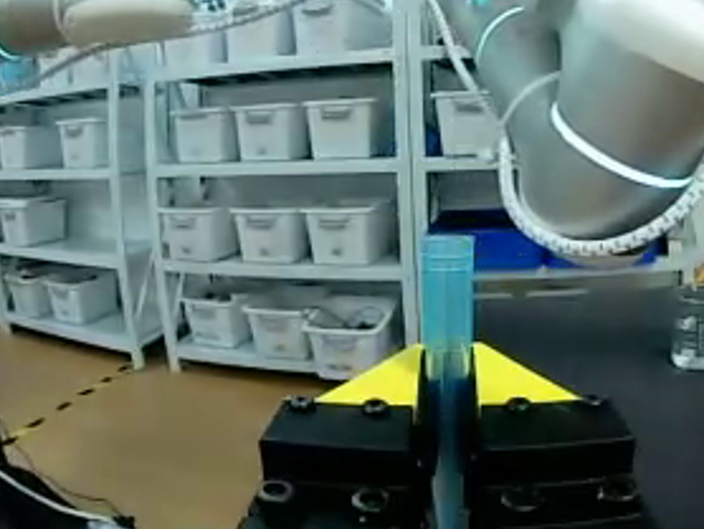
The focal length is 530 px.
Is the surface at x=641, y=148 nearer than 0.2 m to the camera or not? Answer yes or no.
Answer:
no
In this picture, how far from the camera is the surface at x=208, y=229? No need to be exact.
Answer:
2.2 m
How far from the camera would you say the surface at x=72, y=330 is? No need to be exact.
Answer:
2.6 m
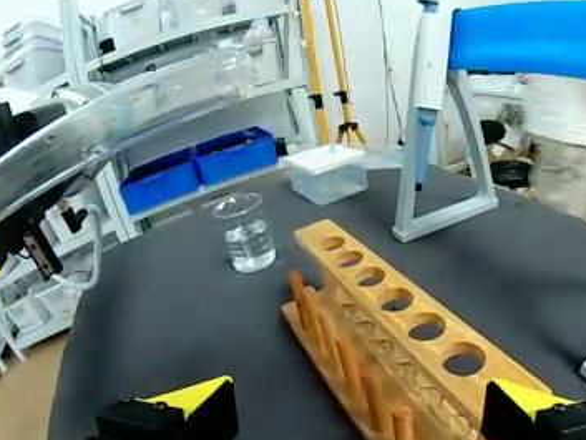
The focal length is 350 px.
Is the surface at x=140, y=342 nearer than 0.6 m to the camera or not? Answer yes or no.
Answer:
yes
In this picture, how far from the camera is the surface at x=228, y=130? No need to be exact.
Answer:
2.3 m
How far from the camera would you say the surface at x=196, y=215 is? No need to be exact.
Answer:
0.7 m
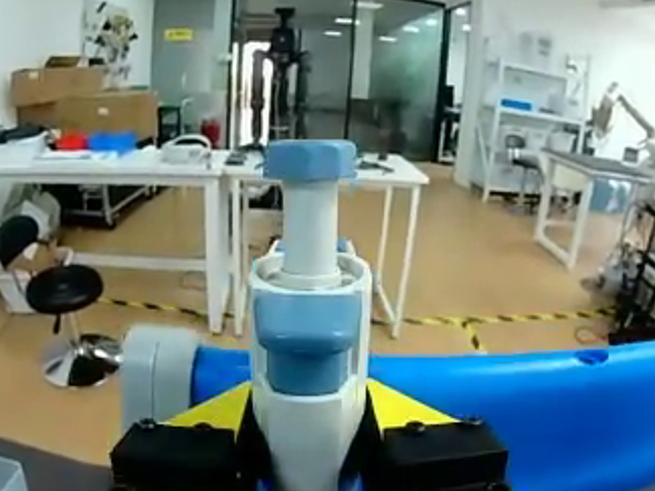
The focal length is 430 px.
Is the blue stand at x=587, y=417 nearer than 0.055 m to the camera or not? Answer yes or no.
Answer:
no
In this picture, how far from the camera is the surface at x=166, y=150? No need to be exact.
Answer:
1.6 m
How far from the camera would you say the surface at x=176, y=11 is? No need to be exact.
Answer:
4.9 m
